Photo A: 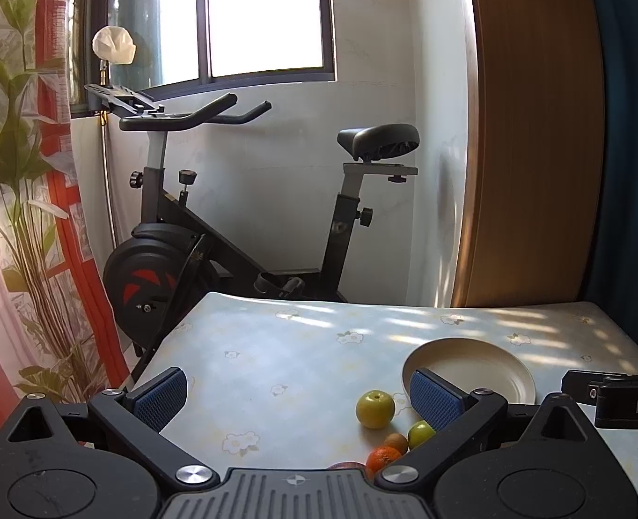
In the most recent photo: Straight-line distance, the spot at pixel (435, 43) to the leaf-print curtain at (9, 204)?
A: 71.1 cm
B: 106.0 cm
B
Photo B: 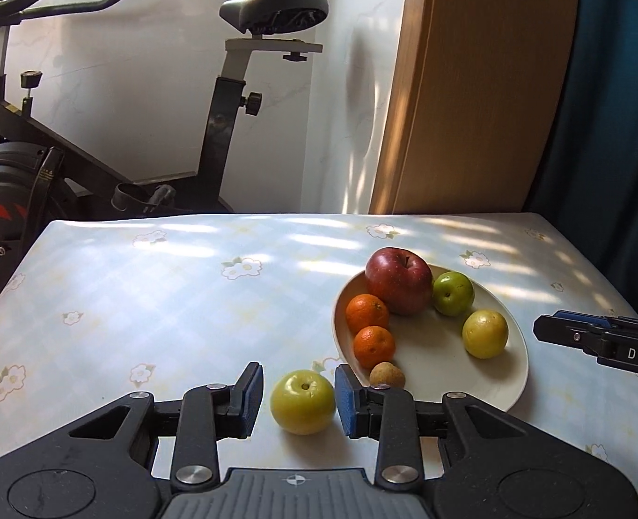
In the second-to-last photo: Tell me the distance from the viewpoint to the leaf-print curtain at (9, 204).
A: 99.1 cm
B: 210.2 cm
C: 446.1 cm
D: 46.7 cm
D
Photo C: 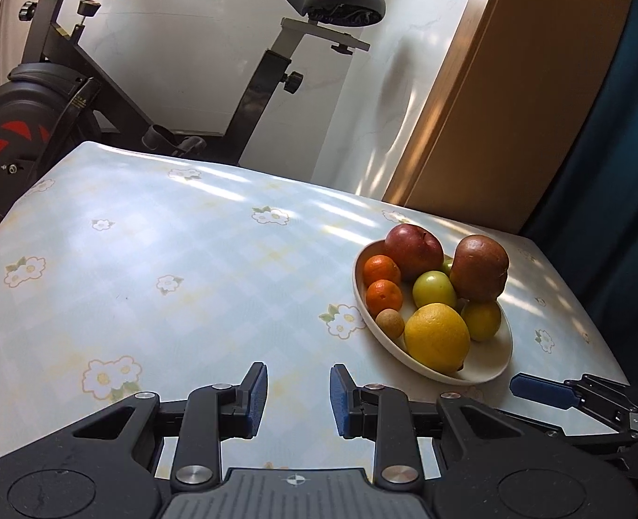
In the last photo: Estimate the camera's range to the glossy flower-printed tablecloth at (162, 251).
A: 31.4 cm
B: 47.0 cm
A
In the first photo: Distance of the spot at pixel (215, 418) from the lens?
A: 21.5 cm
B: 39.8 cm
B
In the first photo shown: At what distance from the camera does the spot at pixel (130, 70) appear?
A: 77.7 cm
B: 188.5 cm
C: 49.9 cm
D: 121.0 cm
D
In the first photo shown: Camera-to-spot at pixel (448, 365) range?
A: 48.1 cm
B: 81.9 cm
A
